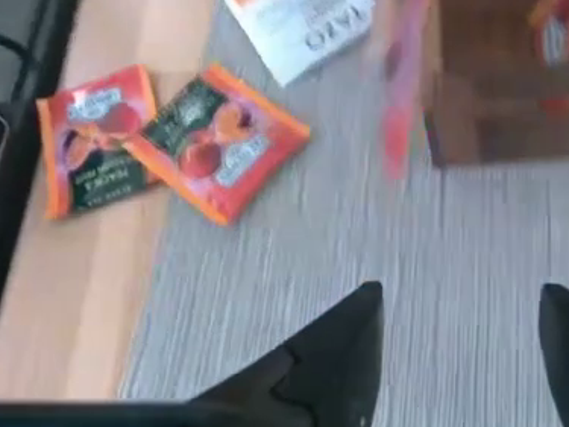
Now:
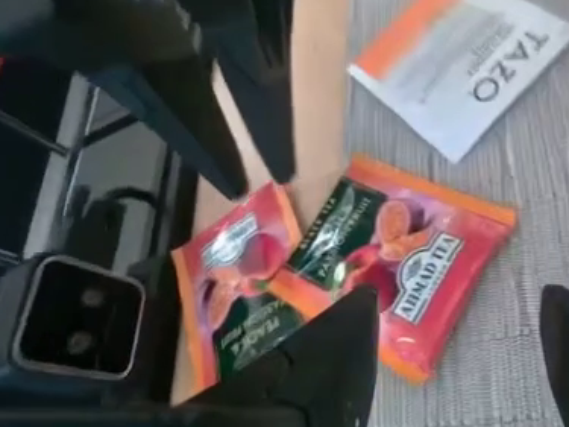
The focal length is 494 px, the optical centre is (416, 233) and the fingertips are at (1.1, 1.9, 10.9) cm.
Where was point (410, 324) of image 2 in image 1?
[224, 188]
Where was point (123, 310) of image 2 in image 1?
out of view
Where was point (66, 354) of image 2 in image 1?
out of view
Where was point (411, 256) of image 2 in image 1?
[235, 143]
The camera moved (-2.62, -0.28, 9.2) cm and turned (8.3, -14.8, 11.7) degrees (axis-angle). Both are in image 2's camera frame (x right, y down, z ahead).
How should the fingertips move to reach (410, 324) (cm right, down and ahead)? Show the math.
Same point in image 1: (224, 188)
Lens distortion: small
Without the rotation = (224, 188) rotated by (-8.3, 14.8, -11.7) degrees = (362, 285)
Disparity in x = 362 - 410 = -48 px
Pixels from centre = 362 - 416 = -54 px
Depth = (focal length * move right - pixels from centre * move ahead) / disparity = (494 * (-2.62) - (-54) * 9.2) / (-48) = (-1294.28 - (-496.8)) / (-48) = -797.48 / (-48) = 16.6 cm
Right of the camera = (x - centre x) * depth / focal length = (410 - 416) * 16.6 / 494 = -0.2 cm
Down from the camera = (y - centre y) * depth / focal length = (324 - 233) * 16.6 / 494 = 3.1 cm
From the fingertips = (right, down, depth) - fingertips = (-0.2, 3.1, 16.6) - (1.1, 1.9, 10.9) = (-1.3, 1.2, 5.7) cm
Between the fingers? no
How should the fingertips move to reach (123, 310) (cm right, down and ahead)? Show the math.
Same point in image 1: out of view, so can't triangulate
Estimated depth ≈ 20.4 cm
Right of the camera = (x - centre x) * depth / focal length = (123 - 416) * 20.4 / 494 = -12.1 cm
Down from the camera = (y - centre y) * depth / focal length = (310 - 233) * 20.4 / 494 = 3.2 cm
From the fingertips = (right, down, depth) - fingertips = (-12.1, 3.2, 20.4) - (1.1, 1.9, 10.9) = (-13.2, 1.3, 9.5) cm
Between the fingers? no
